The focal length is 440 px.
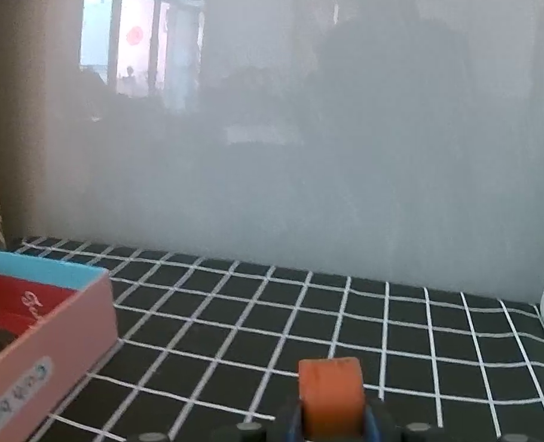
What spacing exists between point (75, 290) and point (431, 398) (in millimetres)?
266

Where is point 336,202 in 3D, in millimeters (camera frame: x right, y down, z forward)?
(65, -19, 456)

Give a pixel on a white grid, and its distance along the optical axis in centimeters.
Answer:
[462,350], 31.6 centimeters

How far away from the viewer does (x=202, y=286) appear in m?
0.410

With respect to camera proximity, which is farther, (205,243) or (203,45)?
(205,243)

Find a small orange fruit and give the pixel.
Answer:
[332, 396]

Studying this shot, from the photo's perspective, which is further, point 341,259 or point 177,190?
point 177,190

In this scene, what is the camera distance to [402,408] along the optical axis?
253mm

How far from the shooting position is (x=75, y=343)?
25.9 cm

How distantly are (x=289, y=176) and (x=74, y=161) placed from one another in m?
0.285

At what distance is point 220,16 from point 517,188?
35.6 centimetres

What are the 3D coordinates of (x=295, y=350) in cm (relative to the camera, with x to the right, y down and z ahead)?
(1.6, 9.4, 31.6)

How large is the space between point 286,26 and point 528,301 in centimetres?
38.5

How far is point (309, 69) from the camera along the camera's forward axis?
1.421 feet

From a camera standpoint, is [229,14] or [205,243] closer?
[229,14]

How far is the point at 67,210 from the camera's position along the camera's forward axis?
55.6 cm

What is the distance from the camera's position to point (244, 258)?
19.63 inches

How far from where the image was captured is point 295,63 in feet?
1.430

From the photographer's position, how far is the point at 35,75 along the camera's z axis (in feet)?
1.725
